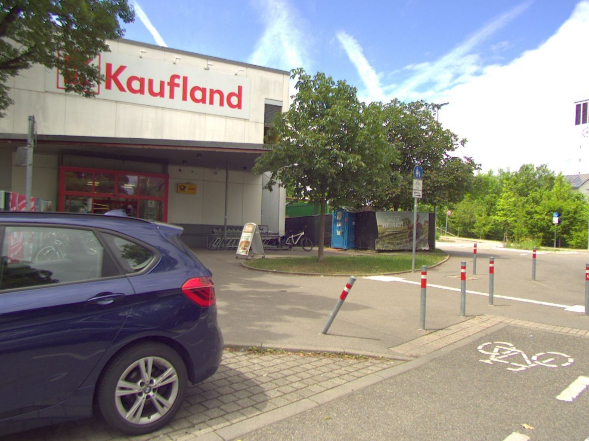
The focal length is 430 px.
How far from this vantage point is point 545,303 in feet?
29.4

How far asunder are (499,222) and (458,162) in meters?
33.7

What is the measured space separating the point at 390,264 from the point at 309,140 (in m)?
4.92

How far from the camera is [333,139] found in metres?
14.5

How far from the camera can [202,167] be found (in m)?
23.6

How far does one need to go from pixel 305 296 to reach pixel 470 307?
3075mm

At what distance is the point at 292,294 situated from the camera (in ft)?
29.0

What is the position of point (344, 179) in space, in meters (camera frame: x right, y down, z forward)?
(1.60, -1.32, 14.29)

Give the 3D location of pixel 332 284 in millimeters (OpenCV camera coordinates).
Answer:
(904, 1495, 10399)

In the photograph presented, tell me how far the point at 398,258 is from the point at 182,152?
1043 centimetres

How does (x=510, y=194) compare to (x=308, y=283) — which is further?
(x=510, y=194)

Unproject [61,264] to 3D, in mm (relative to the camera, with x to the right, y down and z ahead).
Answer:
(-2261, 406, 3950)

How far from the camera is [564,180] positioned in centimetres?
4639

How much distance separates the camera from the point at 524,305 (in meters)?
8.57

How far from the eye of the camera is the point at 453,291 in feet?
32.8

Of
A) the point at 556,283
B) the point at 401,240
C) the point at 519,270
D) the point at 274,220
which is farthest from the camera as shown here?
the point at 274,220

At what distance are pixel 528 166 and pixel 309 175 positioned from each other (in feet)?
172

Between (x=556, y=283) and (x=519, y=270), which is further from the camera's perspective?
(x=519, y=270)

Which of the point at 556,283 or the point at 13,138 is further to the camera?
the point at 13,138

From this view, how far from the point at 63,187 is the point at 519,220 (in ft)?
140

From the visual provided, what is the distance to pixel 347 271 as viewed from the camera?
1311 centimetres

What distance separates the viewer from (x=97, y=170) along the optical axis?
63.0 feet

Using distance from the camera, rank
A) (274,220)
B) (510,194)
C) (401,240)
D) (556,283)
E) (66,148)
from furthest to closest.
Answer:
(510,194), (274,220), (401,240), (66,148), (556,283)
